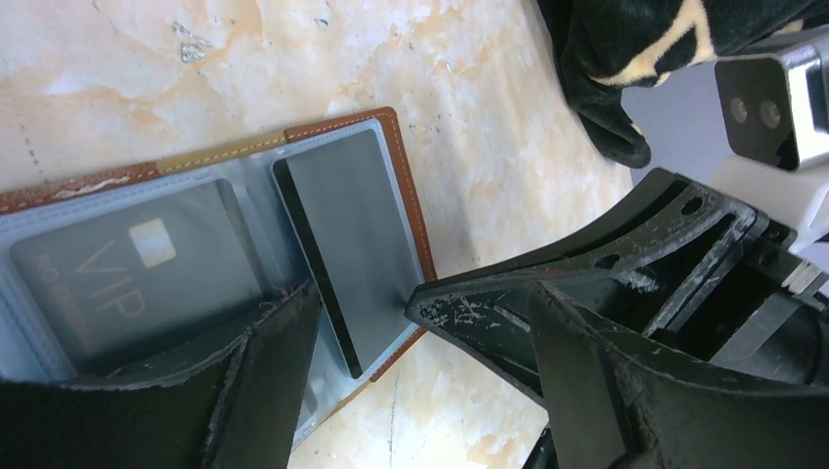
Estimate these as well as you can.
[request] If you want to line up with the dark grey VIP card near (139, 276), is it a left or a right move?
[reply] left
